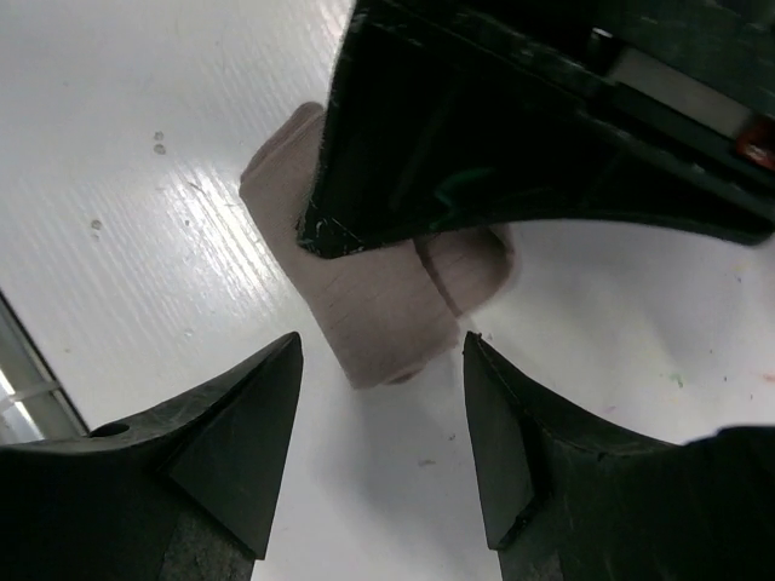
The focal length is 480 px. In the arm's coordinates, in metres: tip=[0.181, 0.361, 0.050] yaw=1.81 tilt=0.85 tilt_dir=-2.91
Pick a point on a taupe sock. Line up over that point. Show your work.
Taupe sock: at (385, 305)
Where the gripper would land: (382, 337)
Error right in the image ≈ 0.001 m
Error up in the image ≈ 0.012 m
Image right, in the arm's axes = (cos(yaw), sin(yaw)) = (cos(1.81), sin(1.81)) = (-0.237, 0.972)
Image up, in the arm's axes = (-sin(yaw), cos(yaw)) = (-0.972, -0.237)
Move = error right · image right + error up · image up = 0.001 · (-0.237, 0.972) + 0.012 · (-0.972, -0.237) = (-0.012, -0.002) m
Goal = tip + move = (0.181, 0.361) + (-0.012, -0.002) = (0.169, 0.359) m
Distance to move = √((-0.012)² + (-0.002)²) = 0.012 m
Already lined up (within 0.02 m)? 0.012 < 0.02, so yes
